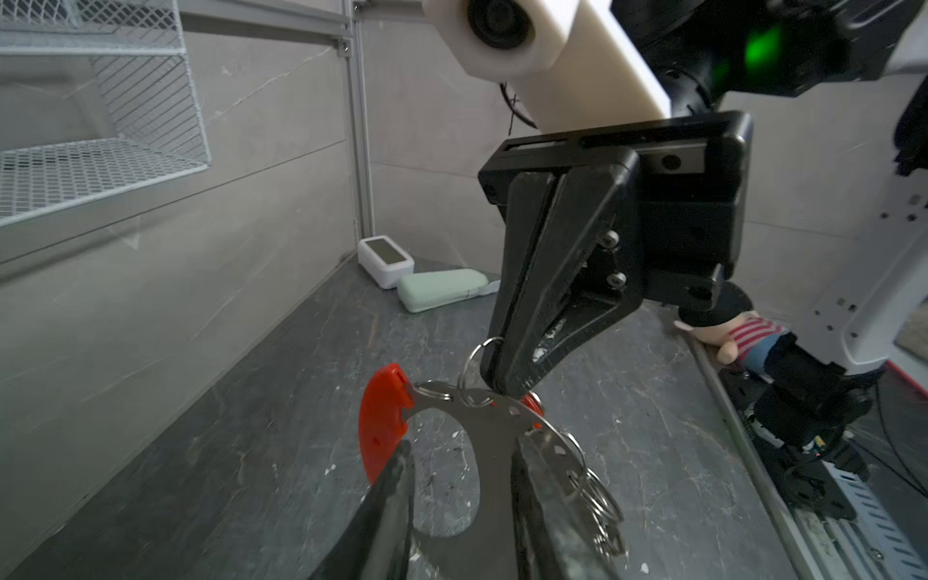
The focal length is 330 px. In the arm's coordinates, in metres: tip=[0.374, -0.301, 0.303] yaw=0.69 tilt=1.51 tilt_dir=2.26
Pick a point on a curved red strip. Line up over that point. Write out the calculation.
Curved red strip: pixel (382, 422)
Going straight down, the gripper lands: below the image
Error right in the image ≈ -0.036 m
Error up in the image ≈ 0.046 m
Image right, in the arm's axes = (cos(yaw), sin(yaw)) = (cos(0.69), sin(0.69)) = (0.771, 0.637)
Image up, in the arm's axes = (-sin(yaw), cos(yaw)) = (-0.637, 0.771)
Move = error right × image right + error up × image up = -0.036 × (0.771, 0.637) + 0.046 × (-0.637, 0.771) = (-0.057, 0.013) m
Goal = tip + move = (0.374, -0.301) + (-0.057, 0.013) = (0.317, -0.288) m
Distance to move = √((-0.057)² + 0.013²) = 0.058 m
Lined up before moving (within 0.02 m)? 0.058 ≥ 0.02, so no
